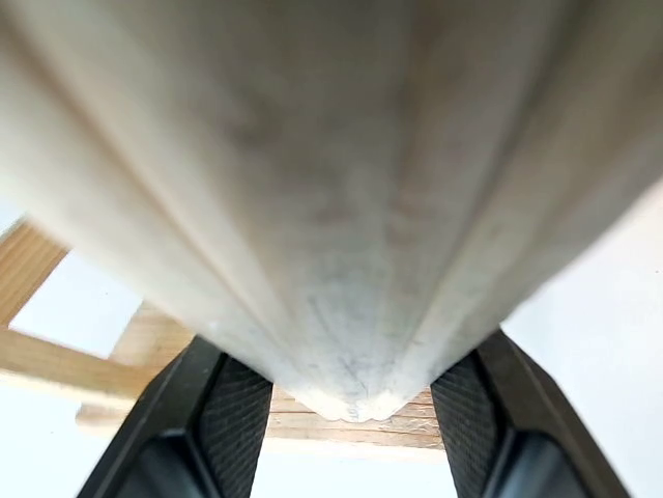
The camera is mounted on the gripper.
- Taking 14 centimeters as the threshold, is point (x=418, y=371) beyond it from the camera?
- Nope
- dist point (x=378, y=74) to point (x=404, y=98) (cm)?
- 0.4 centimeters
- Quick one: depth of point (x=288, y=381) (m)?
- 0.073 meters
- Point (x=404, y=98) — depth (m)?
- 0.033 meters
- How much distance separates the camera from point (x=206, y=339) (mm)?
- 65 millimeters
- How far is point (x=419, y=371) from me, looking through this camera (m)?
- 0.070 meters
